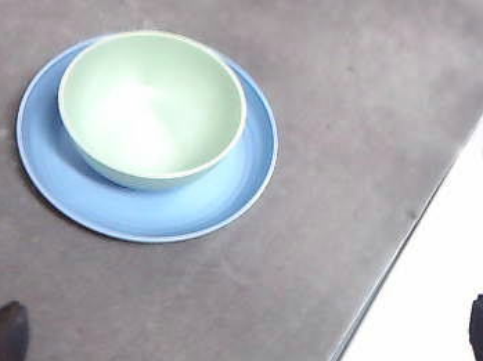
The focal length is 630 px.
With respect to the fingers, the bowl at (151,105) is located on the left.
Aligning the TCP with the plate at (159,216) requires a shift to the left.
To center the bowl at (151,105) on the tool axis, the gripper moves 3.3in to the left and 2.6in down.
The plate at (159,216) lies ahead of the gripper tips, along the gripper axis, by 12.7in.
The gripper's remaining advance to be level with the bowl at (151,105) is 15.8in.
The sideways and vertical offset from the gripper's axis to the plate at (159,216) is 2.7in to the left and 5.1in down.
